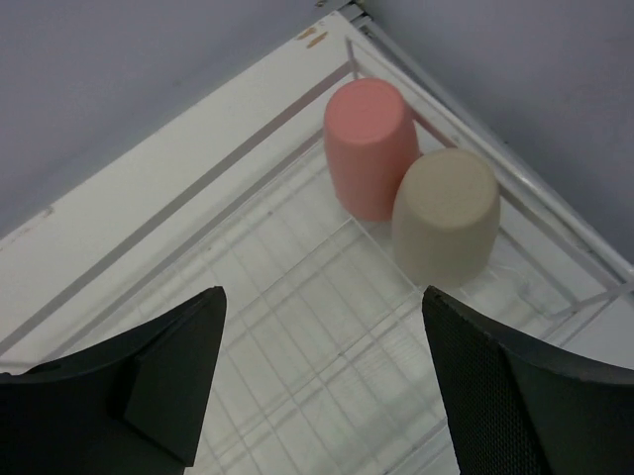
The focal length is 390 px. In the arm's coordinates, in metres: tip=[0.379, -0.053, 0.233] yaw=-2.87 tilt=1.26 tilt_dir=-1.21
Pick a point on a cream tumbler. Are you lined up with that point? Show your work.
Cream tumbler: pixel (446, 220)
Spot straight below the gripper: (389, 350)
Error right in the picture ≈ 0.052 m
Error up in the picture ≈ 0.054 m
Picture right, in the arm's axes = (cos(yaw), sin(yaw)) = (cos(-2.87), sin(-2.87)) = (-0.963, -0.268)
Picture up, in the arm's axes = (-sin(yaw), cos(yaw)) = (0.268, -0.963)
Move = error right × picture right + error up × picture up = 0.052 × (-0.963, -0.268) + 0.054 × (0.268, -0.963) = (-0.036, -0.066) m
Goal = tip + move = (0.379, -0.053) + (-0.036, -0.066) = (0.343, -0.119) m
Distance to move = √((-0.036)² + (-0.066)²) = 0.075 m
Lined up (within 0.02 m)? 0.075 ≥ 0.02, so no
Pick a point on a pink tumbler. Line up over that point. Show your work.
Pink tumbler: pixel (369, 124)
Spot straight below the gripper: (389, 350)
Error right in the picture ≈ 0.013 m, ignoring height (the point only appears left of the landing spot because of the viewpoint)
Error up in the picture ≈ 0.124 m
Picture right, in the arm's axes = (cos(yaw), sin(yaw)) = (cos(-2.87), sin(-2.87)) = (-0.963, -0.268)
Picture up, in the arm's axes = (-sin(yaw), cos(yaw)) = (0.268, -0.963)
Move = error right × picture right + error up × picture up = 0.013 × (-0.963, -0.268) + 0.124 × (0.268, -0.963) = (0.021, -0.123) m
Goal = tip + move = (0.379, -0.053) + (0.021, -0.123) = (0.400, -0.176) m
Distance to move = √(0.021² + (-0.123)²) = 0.125 m
Lined up to begin with (within 0.02 m)? 0.125 ≥ 0.02, so no
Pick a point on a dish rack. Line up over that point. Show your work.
Dish rack: pixel (324, 388)
Spot straight below the gripper: (389, 350)
Error right in the picture ≈ -0.060 m
Error up in the picture ≈ -0.031 m
Picture right, in the arm's axes = (cos(yaw), sin(yaw)) = (cos(-2.87), sin(-2.87)) = (-0.963, -0.268)
Picture up, in the arm's axes = (-sin(yaw), cos(yaw)) = (0.268, -0.963)
Move = error right × picture right + error up × picture up = -0.060 × (-0.963, -0.268) + (-0.031) × (0.268, -0.963) = (0.049, 0.046) m
Goal = tip + move = (0.379, -0.053) + (0.049, 0.046) = (0.428, -0.007) m
Distance to move = √(0.049² + 0.046²) = 0.067 m
Lined up to begin with (within 0.02 m)? 0.067 ≥ 0.02, so no
